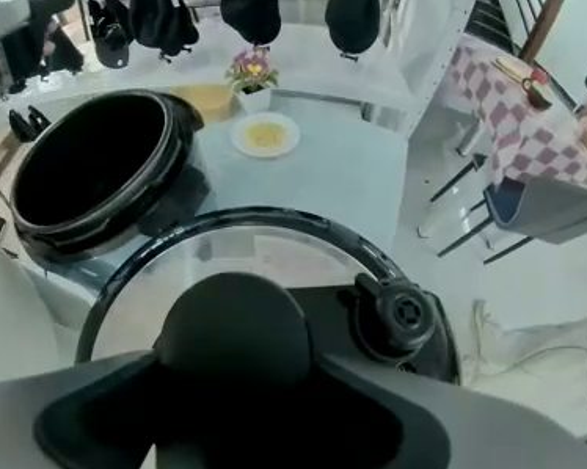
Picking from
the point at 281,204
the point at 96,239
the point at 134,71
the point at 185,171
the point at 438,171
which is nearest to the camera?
the point at 96,239

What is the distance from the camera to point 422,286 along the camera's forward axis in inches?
44.07

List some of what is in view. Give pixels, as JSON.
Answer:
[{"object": "small black valve", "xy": [397, 312]}]

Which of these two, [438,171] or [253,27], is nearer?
[253,27]

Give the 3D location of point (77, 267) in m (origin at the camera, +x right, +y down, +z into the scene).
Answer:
(-0.211, 0.032, 0.173)

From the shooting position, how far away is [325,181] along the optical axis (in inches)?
18.61

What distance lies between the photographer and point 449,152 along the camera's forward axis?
157.4cm

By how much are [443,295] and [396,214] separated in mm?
923

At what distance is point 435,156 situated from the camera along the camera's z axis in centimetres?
153.4

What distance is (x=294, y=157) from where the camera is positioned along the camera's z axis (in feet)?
1.616

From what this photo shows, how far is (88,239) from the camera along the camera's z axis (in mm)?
160

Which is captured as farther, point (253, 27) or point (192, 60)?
point (192, 60)

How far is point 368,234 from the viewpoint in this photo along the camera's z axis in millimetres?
430

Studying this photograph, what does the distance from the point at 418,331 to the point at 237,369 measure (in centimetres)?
10.1

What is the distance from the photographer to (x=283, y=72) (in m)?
0.711

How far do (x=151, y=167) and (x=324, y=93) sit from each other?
742mm

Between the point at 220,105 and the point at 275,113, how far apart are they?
0.440 ft

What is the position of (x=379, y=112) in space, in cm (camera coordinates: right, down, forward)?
(48.8, -66.6, 123.7)
